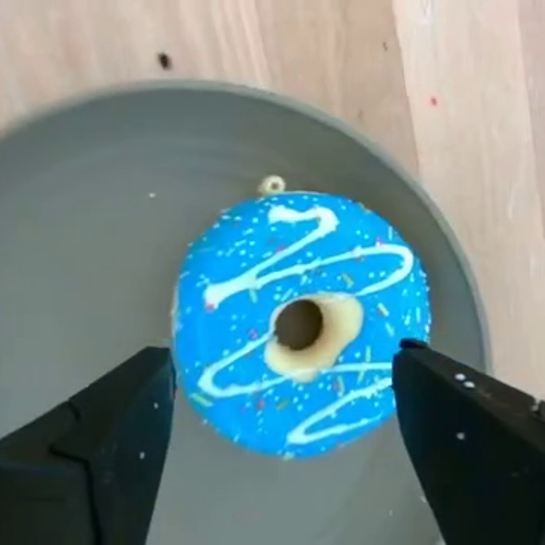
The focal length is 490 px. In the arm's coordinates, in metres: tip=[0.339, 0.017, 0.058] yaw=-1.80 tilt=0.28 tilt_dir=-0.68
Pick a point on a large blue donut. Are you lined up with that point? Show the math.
Large blue donut: at (296, 243)
Going straight down, the gripper lands at: (259, 326)
Error right in the image ~ 0.011 m
Error up in the image ~ 0.023 m
Image right, in the arm's axes = (cos(yaw), sin(yaw)) = (cos(-1.80), sin(-1.80)) = (-0.227, -0.974)
Image up, in the arm's axes = (-sin(yaw), cos(yaw)) = (0.974, -0.227)
Move = error right * image right + error up * image up = 0.011 * (-0.227, -0.974) + 0.023 * (0.974, -0.227) = (0.020, -0.016) m
Target = tip + move = (0.339, 0.017) + (0.020, -0.016) = (0.359, 0.001) m
Length of the move = sqrt(0.020**2 + (-0.016)**2) = 0.026 m
Lined up (within 0.02 m)? 0.026 >= 0.02, so no
